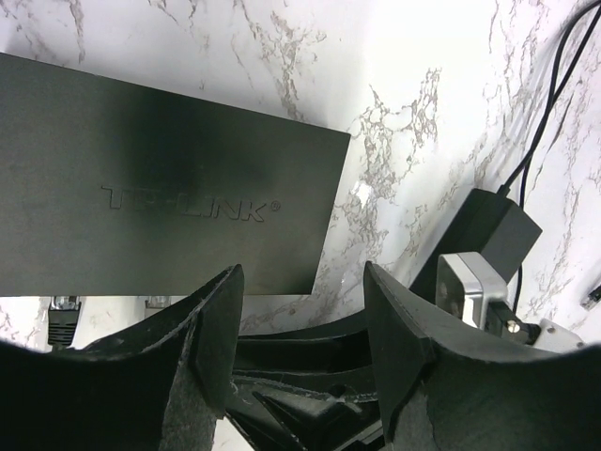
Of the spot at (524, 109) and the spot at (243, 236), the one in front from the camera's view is the spot at (243, 236).
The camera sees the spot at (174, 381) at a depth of 0.07 m.
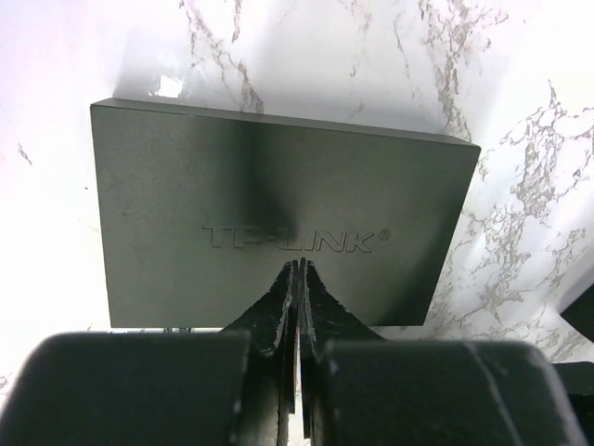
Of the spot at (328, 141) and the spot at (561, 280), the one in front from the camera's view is the spot at (328, 141).
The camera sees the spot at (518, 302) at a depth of 0.24 m.
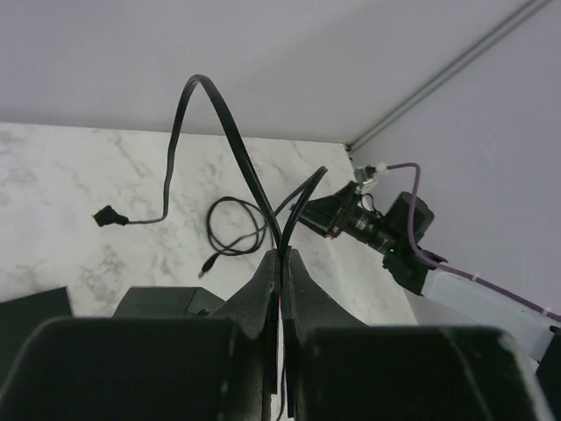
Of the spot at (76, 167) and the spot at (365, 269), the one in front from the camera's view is the spot at (76, 167).
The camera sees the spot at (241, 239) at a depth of 0.68 m.
